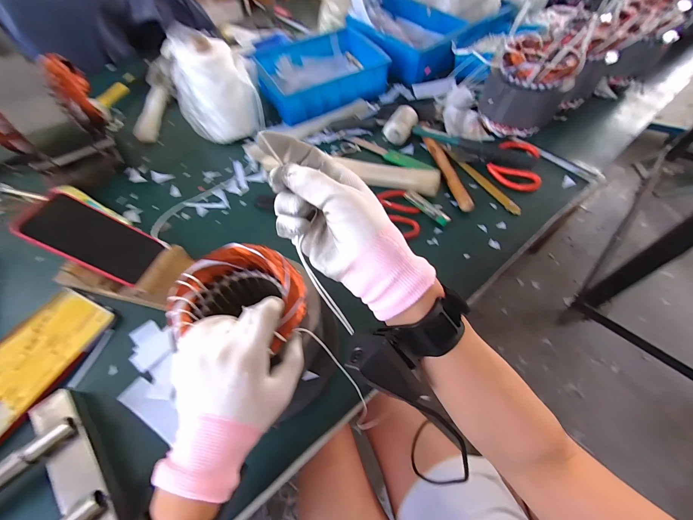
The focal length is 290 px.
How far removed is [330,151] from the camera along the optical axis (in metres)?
0.620

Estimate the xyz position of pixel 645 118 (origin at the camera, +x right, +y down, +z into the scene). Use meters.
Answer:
(0.658, -0.311, 0.646)

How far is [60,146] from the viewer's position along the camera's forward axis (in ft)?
1.788

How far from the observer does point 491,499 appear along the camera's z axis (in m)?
0.427

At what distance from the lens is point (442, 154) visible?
0.566 m

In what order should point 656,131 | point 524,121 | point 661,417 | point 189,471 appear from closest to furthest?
point 189,471, point 524,121, point 661,417, point 656,131

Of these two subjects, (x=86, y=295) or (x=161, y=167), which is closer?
(x=86, y=295)

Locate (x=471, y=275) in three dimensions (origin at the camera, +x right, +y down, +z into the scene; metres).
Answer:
(0.193, 0.024, 0.455)

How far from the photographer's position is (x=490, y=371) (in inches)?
9.54

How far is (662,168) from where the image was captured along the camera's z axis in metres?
1.280

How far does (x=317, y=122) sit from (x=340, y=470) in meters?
0.679

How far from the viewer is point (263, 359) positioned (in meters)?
0.237

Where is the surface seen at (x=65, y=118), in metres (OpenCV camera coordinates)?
(-0.499, -0.252, 0.521)

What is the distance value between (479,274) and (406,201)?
0.170 meters

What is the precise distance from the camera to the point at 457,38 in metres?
0.694

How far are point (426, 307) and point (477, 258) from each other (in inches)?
11.57

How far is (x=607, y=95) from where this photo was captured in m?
0.631

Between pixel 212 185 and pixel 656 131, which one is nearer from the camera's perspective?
pixel 212 185

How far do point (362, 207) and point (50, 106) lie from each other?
2.072 ft

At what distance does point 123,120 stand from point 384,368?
856mm

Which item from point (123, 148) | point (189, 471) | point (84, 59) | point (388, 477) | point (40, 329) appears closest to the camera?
point (189, 471)

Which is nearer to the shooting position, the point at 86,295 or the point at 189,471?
the point at 189,471

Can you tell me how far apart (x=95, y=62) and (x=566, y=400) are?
1.823m
